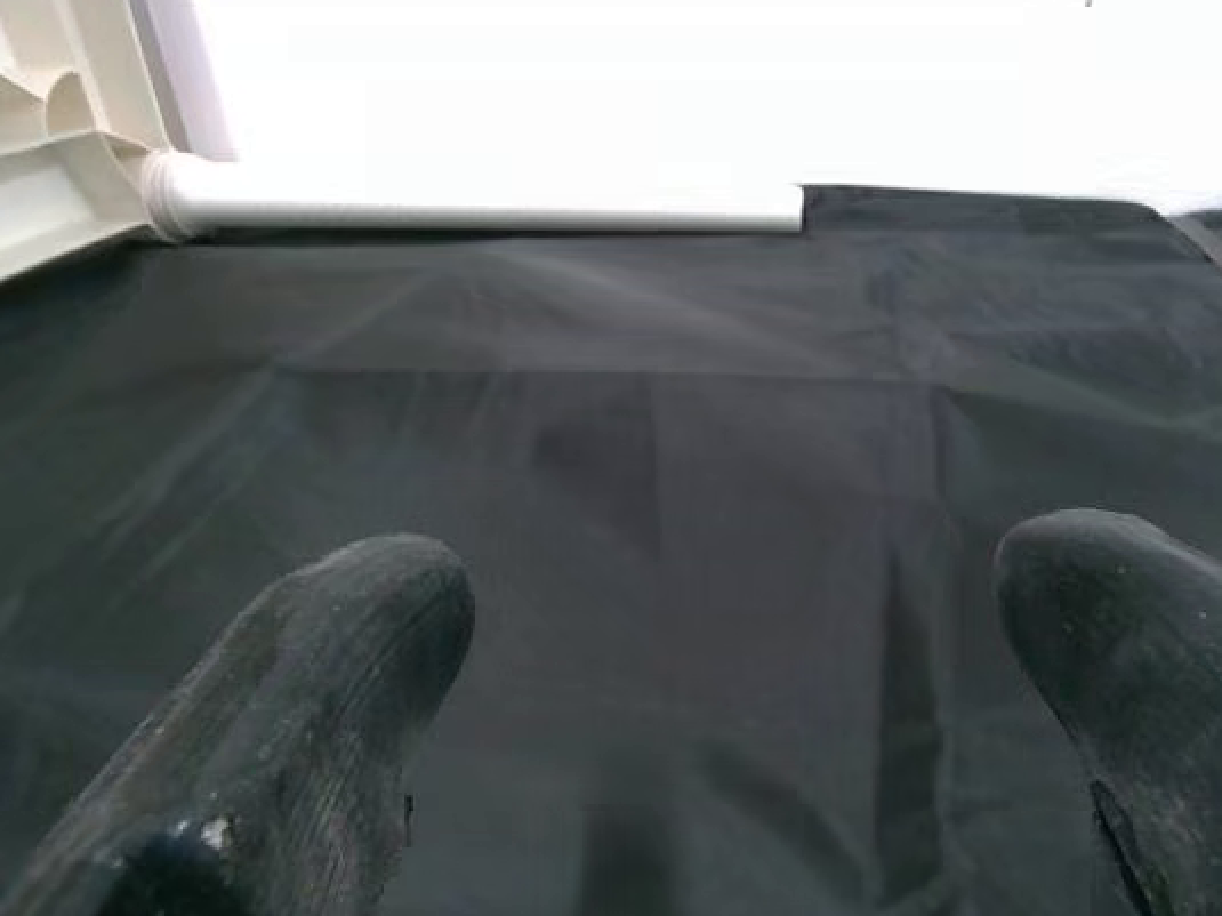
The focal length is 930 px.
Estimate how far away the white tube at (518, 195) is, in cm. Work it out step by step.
Real span ~ 37.3 cm
Edge pixels: (145, 195), (802, 195)
Apparent span = 802 - 145 = 657 px
Depth = focal length * real span / apparent span = 930 * 37.3 / 657 = 52.8 cm
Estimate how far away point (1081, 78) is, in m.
0.497
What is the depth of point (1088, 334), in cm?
39.2
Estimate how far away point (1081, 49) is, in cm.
49.1
